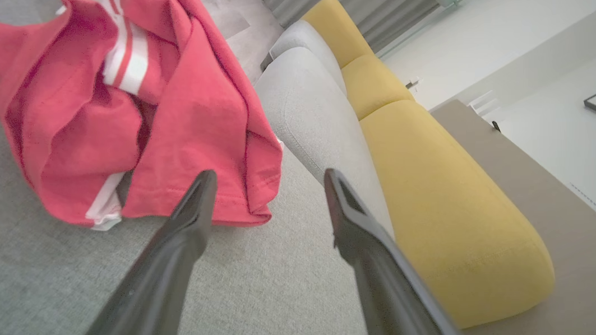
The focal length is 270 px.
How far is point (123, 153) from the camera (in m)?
0.145
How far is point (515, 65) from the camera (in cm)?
158.7
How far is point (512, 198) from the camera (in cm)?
104.3
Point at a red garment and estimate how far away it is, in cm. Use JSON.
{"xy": [80, 125], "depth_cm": 13.1}
